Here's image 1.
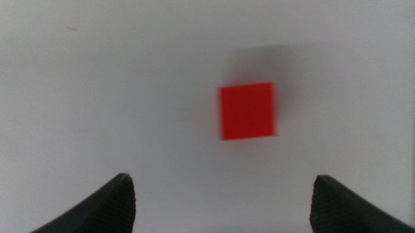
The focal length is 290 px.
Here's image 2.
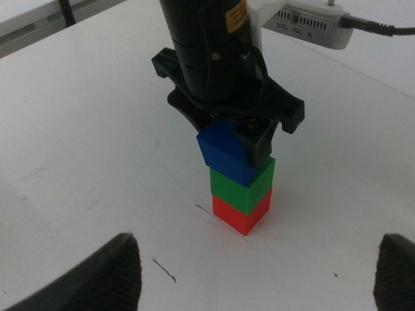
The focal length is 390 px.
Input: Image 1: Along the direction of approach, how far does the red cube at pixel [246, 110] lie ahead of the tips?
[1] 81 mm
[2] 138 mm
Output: [2]
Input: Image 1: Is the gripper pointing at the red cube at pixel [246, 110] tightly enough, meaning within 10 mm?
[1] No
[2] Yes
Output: [1]
